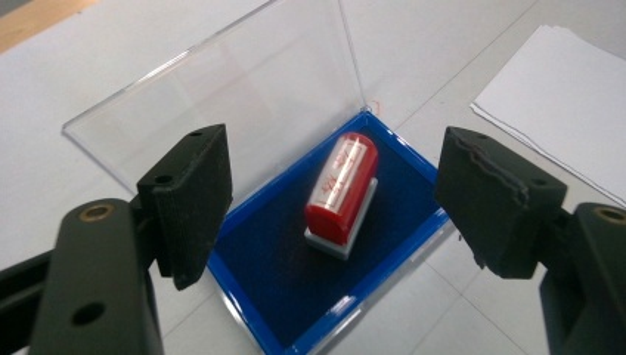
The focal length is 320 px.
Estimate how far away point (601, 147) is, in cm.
19.7
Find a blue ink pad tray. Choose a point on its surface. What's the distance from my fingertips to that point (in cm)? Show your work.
Where the fingertips would meet: pixel (327, 163), depth ≈ 10.8 cm
Blue ink pad tray: pixel (296, 292), depth ≈ 16.2 cm
Forward = object depth − fingertip depth = 16.2 − 10.8 = 5.4 cm
Right of the fingertips ≈ -1.3 cm
Down from the fingertips ≈ 6.3 cm
Straight-line distance = √(forward² + right² + down²) = √(5.4² + (-1.3)² + 6.3²) = 8.4 cm
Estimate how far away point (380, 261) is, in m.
0.165
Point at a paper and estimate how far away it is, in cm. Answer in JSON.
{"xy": [552, 99], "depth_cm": 21.4}
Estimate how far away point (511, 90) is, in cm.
22.1
